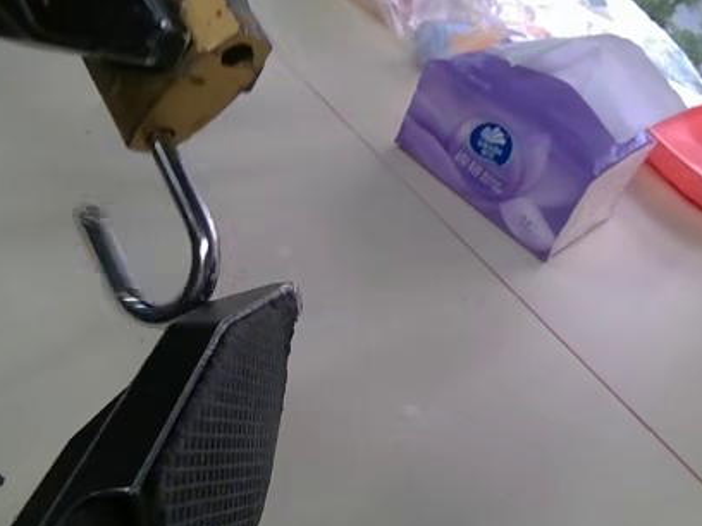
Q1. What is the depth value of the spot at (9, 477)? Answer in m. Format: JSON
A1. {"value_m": 0.206}

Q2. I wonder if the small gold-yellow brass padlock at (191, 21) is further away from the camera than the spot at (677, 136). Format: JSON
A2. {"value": false}

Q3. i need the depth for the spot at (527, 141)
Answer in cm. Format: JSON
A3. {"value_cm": 33.5}

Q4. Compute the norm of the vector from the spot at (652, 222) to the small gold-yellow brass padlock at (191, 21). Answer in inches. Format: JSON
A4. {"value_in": 15.4}

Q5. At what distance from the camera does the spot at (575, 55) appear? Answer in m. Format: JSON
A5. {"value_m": 0.336}

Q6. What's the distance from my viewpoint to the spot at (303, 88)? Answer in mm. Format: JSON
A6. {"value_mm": 432}

